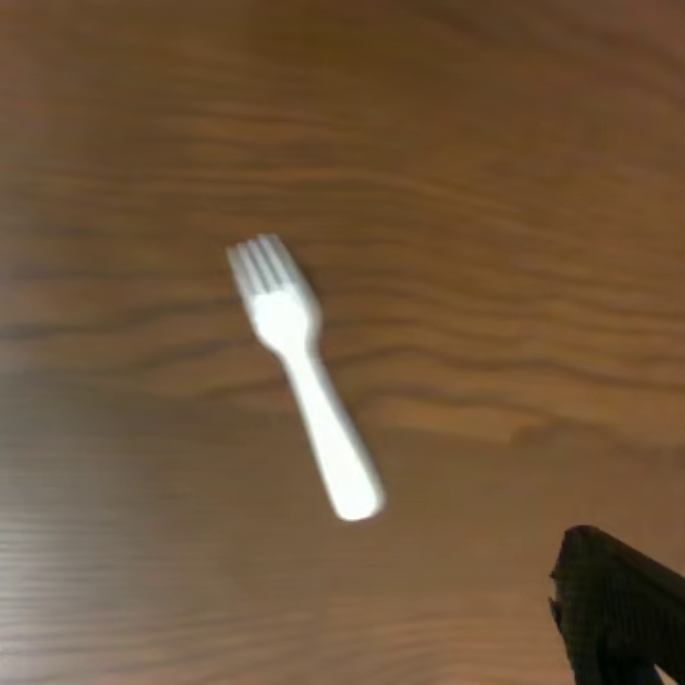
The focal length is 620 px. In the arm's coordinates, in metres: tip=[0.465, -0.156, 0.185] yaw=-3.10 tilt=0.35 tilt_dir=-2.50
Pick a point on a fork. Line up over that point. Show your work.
Fork: pixel (276, 295)
Where the gripper would land: (136, 320)
Offset right in the image ≈ 0.064 m
Offset up in the image ≈ 0.008 m
Image right, in the arm's axes = (cos(yaw), sin(yaw)) = (cos(-3.10), sin(-3.10)) = (-0.999, -0.042)
Image up, in the arm's axes = (-sin(yaw), cos(yaw)) = (0.042, -0.999)
Move = offset right × image right + offset up × image up = 0.064 × (-0.999, -0.042) + 0.008 × (0.042, -0.999) = (-0.064, -0.011) m
Goal = tip + move = (0.465, -0.156) + (-0.064, -0.011) = (0.401, -0.167) m
Distance to move = √((-0.064)² + (-0.011)²) = 0.065 m
Lined up already (within 0.02 m)? 0.065 ≥ 0.02, so no
